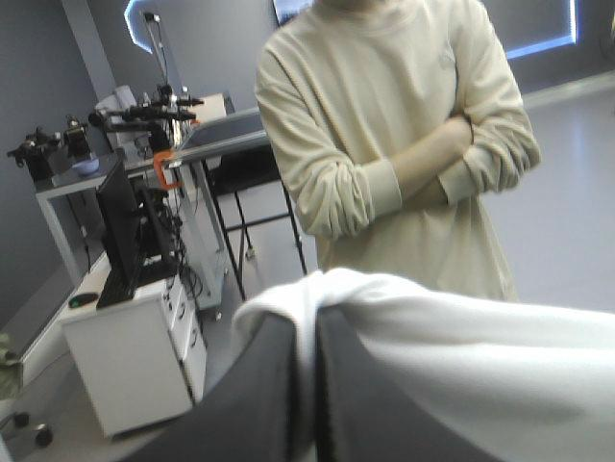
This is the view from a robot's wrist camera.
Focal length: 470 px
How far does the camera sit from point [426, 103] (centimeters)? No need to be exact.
76 cm
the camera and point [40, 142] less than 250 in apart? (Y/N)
Y
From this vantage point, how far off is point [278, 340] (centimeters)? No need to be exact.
9 cm
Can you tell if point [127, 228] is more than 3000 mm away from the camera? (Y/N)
N
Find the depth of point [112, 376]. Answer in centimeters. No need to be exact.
206 cm
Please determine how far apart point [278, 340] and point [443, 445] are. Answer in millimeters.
40 mm
